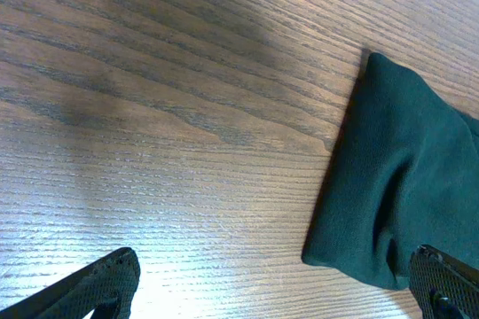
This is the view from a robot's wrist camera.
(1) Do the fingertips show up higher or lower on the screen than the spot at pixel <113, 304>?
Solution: higher
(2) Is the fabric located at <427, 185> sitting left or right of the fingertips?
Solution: right
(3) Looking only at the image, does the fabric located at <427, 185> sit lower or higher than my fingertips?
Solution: higher
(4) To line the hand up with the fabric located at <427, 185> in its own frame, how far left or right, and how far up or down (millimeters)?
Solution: 131 mm to the right, then 56 mm down
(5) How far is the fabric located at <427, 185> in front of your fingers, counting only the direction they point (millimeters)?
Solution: 140 mm
